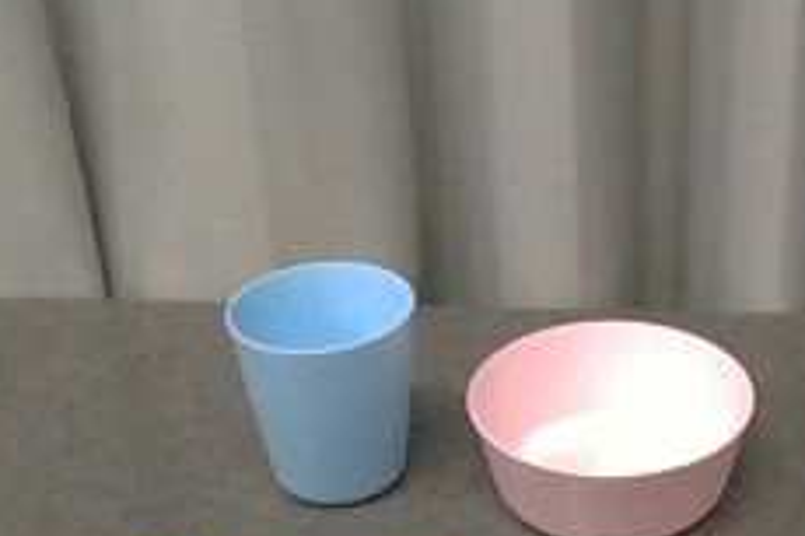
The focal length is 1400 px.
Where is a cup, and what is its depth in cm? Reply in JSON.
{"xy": [348, 450], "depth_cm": 57.6}
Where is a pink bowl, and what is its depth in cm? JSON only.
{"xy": [614, 422], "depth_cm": 63.6}
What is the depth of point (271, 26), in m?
0.662
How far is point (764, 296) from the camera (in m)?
0.742
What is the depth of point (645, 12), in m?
0.689
